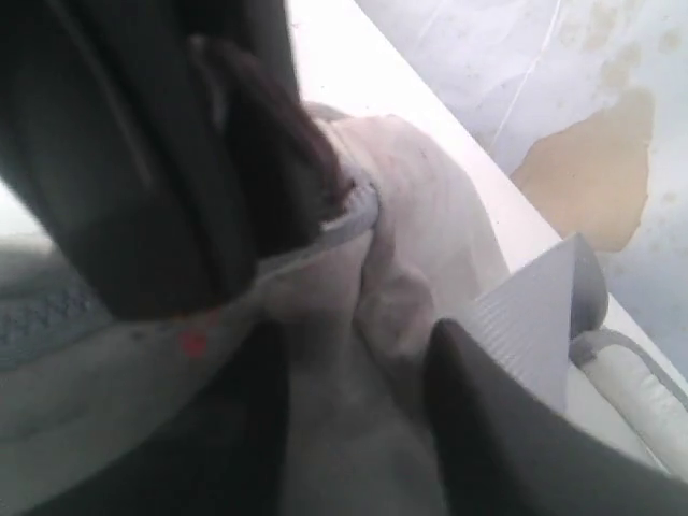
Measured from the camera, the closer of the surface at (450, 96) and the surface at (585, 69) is the surface at (585, 69).
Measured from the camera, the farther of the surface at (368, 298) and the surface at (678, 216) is the surface at (678, 216).
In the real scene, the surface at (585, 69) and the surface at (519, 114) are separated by sixty-three millimetres, point to point.
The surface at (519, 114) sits four hundred thirty-three millimetres from the camera.
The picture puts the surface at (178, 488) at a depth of sixty-two millimetres.
